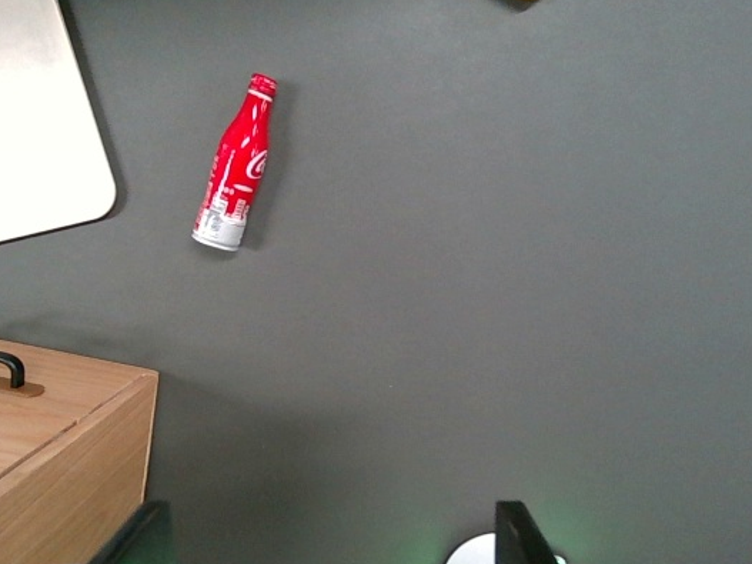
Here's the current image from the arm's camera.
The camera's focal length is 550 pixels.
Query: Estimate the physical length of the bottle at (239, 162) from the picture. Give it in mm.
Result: 187 mm
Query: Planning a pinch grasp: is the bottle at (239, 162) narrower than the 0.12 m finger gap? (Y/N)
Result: Y
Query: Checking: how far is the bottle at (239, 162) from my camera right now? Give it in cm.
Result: 58 cm
